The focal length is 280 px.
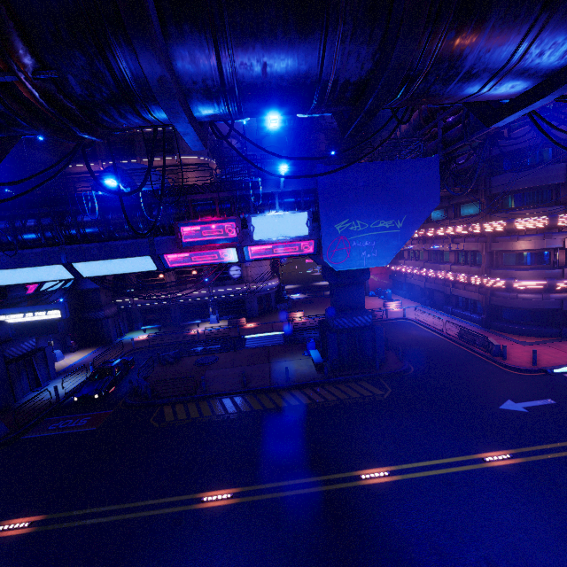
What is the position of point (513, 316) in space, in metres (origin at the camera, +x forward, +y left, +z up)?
(24.06, -19.51, -2.82)

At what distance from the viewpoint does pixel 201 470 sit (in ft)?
40.7

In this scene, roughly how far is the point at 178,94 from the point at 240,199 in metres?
15.7

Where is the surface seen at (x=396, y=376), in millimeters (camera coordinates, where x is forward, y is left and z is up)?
(19016, -7577, -6210)

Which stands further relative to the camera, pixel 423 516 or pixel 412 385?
pixel 412 385

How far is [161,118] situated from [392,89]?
6.05 feet

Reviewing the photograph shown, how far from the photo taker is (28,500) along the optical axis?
460 inches

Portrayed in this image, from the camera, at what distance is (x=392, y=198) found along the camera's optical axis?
16.8 m

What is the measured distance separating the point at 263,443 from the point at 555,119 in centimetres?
1982

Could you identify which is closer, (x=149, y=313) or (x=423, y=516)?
(x=423, y=516)

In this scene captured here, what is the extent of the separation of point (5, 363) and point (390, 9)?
28455mm

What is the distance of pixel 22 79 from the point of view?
1.79 meters

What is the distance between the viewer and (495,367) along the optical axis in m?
18.9

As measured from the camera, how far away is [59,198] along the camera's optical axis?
47.5 ft

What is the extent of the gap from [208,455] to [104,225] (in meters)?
13.5

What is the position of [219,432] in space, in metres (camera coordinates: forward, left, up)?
(14.88, 3.37, -7.83)

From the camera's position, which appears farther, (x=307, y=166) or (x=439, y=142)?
(x=307, y=166)

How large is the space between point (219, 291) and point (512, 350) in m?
30.0

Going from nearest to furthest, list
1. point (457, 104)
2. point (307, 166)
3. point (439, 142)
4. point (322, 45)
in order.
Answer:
point (322, 45)
point (457, 104)
point (439, 142)
point (307, 166)

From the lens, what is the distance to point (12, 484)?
12688mm

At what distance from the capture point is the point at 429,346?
23297 mm

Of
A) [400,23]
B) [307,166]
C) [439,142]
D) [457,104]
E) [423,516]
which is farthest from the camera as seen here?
[307,166]

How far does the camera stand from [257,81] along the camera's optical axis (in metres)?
2.07
